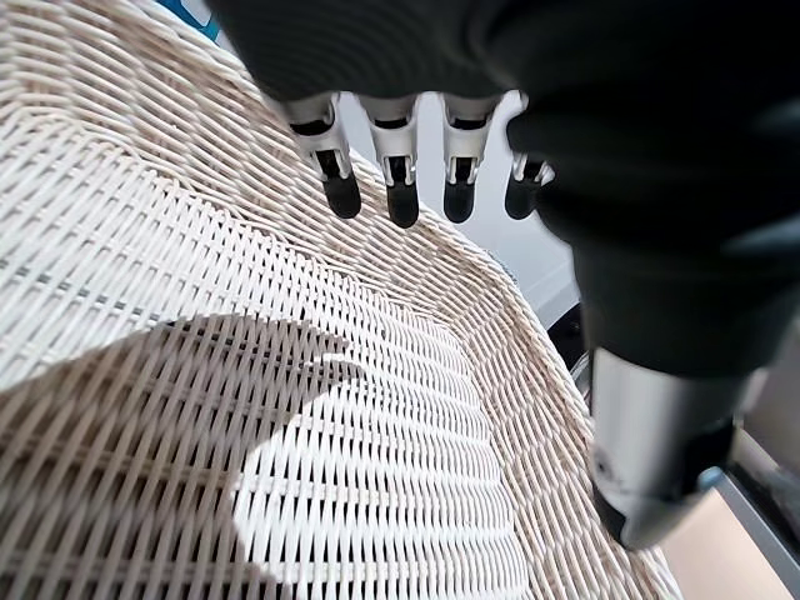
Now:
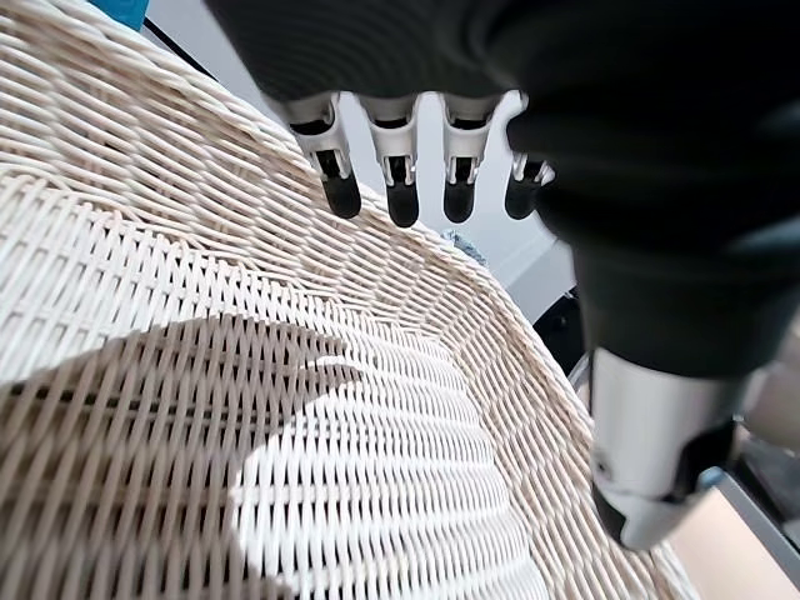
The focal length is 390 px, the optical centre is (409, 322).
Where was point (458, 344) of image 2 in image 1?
[468, 334]
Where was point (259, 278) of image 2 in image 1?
[287, 249]
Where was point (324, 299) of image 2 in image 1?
[343, 275]
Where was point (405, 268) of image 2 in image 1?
[419, 254]
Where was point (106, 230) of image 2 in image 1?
[166, 193]
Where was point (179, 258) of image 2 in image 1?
[221, 222]
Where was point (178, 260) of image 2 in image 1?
[220, 224]
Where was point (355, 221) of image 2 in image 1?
[374, 206]
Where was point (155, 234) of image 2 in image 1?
[204, 201]
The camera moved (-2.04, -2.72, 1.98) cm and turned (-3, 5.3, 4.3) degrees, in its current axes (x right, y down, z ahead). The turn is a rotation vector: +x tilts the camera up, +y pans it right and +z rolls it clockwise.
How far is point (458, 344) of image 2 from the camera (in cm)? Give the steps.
In image 1: (468, 334)
Lens distortion: small
Without the rotation = (468, 334) rotated by (3, -5.3, -4.3) degrees = (431, 310)
Parallax in y = 310 - 344 = -34 px
Pixels from centre = 310 - 322 = -12 px
Depth = (focal length * move down - pixels from centre * move ahead) / parallax = (390 * (-2.72) - (-12) * 1.98) / (-34) = (-1060.8 - (-23.76)) / (-34) = -1037.04 / (-34) = 30.5 cm
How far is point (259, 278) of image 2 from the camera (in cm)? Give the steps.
In image 1: (287, 249)
Lens distortion: small
Without the rotation = (287, 249) rotated by (3, -5.3, -4.3) degrees = (238, 236)
Parallax in y = 236 - 278 = -42 px
Pixels from centre = 236 - 322 = -86 px
Depth = (focal length * move down - pixels from centre * move ahead) / parallax = (390 * (-2.72) - (-86) * 1.98) / (-42) = (-1060.8 - (-170.28)) / (-42) = -890.52 / (-42) = 21.2 cm
